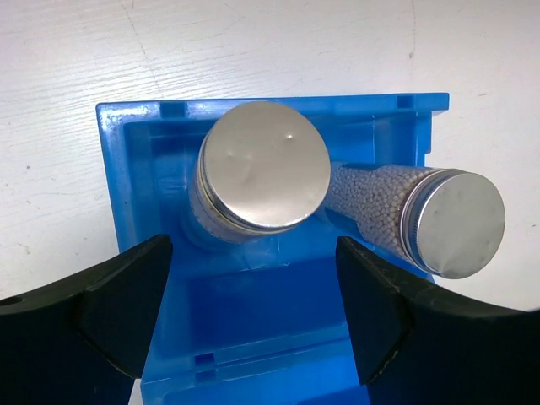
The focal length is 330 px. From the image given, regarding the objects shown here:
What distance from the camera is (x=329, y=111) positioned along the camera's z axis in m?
0.188

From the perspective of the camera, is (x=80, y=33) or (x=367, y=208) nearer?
(x=367, y=208)

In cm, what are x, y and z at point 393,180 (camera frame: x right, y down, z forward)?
(7.7, -1.5, 19.5)

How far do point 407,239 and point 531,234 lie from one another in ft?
1.075

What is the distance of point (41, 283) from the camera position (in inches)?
10.50

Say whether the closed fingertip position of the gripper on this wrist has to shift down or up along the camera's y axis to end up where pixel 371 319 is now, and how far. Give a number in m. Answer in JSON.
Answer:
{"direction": "down", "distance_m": 0.017}

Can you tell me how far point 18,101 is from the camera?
0.797ft

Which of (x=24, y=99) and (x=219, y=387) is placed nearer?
(x=24, y=99)

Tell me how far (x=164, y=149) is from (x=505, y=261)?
0.402m

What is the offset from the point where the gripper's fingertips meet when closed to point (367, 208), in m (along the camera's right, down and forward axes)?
(0.070, -0.015, 0.057)

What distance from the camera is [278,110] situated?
0.421 ft

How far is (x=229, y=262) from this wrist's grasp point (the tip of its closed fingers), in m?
0.157

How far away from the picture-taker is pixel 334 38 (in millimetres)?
295

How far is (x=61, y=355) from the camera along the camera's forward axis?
0.073 m

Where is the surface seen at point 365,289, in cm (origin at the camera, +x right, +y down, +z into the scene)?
(3.2, 2.7, 10.4)

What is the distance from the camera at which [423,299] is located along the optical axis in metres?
0.076

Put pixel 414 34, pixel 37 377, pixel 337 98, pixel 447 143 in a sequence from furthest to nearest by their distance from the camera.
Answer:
pixel 447 143 > pixel 414 34 > pixel 337 98 > pixel 37 377

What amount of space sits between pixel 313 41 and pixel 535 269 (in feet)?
1.251

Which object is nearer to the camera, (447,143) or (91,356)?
(91,356)

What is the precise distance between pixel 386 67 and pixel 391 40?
0.025 meters

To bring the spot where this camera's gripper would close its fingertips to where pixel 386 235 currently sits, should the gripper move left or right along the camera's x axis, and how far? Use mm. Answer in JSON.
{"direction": "right", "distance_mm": 76}

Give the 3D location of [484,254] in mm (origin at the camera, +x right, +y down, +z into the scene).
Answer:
(119, 26, 177)

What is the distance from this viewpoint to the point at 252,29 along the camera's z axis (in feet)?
0.906

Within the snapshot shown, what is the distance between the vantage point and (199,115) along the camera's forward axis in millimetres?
170

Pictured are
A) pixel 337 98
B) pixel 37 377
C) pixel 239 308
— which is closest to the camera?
pixel 37 377

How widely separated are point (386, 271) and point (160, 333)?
14.8 centimetres

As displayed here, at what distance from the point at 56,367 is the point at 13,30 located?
266mm
